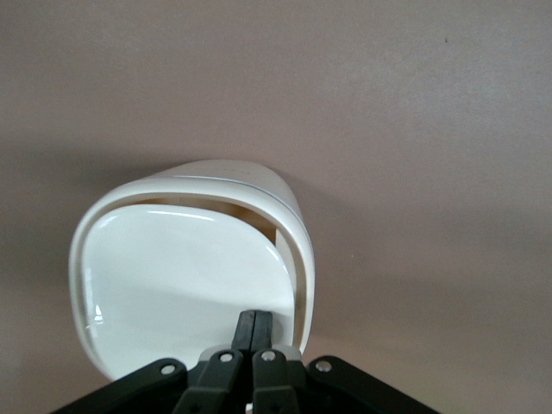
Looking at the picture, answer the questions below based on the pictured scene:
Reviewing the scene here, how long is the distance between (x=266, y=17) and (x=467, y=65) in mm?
164

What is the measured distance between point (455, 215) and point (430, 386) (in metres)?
0.19

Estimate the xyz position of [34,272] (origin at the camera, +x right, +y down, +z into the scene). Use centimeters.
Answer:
(-23.4, 6.3, 31.5)

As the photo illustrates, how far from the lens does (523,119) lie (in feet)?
0.89

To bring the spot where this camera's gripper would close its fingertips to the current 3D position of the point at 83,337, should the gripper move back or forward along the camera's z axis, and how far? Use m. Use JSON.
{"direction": "forward", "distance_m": 0.021}

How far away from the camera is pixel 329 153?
0.925 ft

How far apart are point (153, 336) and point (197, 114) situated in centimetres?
17.8

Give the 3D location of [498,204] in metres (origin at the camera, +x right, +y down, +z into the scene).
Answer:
(0.194, -0.002, 0.292)

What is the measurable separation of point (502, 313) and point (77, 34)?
0.45 meters

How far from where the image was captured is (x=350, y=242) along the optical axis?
0.30 meters

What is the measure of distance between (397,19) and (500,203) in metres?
0.18

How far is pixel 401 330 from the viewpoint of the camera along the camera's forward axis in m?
0.33

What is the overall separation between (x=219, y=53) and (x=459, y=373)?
0.38 m

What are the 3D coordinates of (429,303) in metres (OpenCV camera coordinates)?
(0.144, 0.092, 0.318)

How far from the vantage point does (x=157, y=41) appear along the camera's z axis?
0.857ft

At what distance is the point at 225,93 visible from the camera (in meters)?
0.27

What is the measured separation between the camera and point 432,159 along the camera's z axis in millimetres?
282

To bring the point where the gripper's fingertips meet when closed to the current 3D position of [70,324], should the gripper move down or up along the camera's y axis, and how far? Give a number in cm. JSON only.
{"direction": "down", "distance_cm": 6.4}

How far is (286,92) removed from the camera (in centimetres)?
27.0

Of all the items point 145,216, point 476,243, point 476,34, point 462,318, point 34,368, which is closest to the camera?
point 145,216

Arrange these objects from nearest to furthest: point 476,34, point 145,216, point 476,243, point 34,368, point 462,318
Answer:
point 145,216, point 476,34, point 476,243, point 462,318, point 34,368

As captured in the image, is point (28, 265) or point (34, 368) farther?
point (34, 368)

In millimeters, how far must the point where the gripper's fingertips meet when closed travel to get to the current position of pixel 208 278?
32

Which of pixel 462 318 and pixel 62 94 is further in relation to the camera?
pixel 462 318

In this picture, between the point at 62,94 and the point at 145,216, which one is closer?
the point at 145,216

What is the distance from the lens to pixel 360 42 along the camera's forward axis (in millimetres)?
260

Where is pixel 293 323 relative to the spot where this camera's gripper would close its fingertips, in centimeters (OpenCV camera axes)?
(1.7, 0.5, 1.2)
